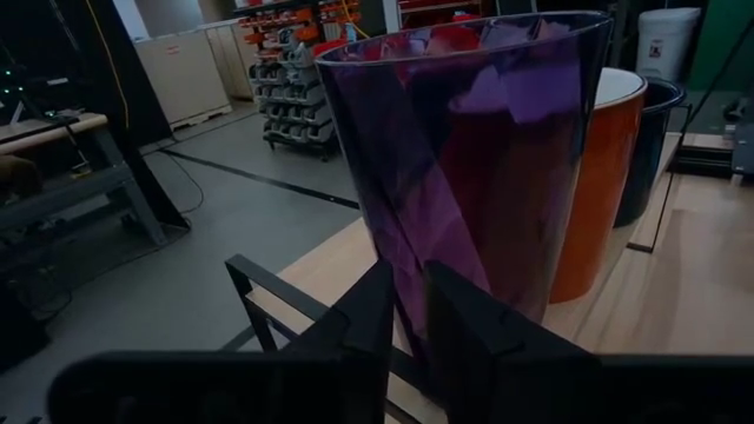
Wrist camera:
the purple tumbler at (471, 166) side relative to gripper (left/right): right
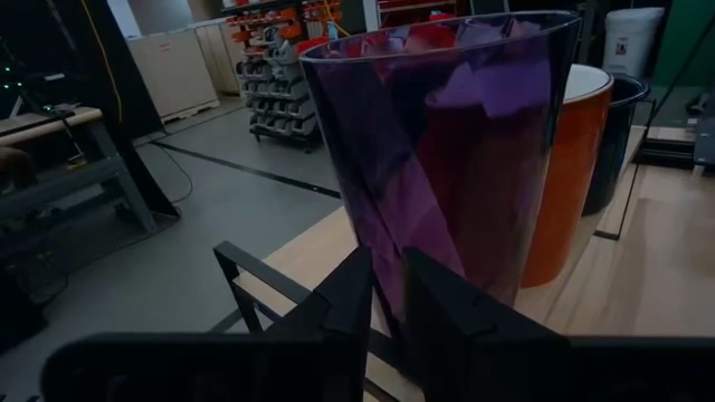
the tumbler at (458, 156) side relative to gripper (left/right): right
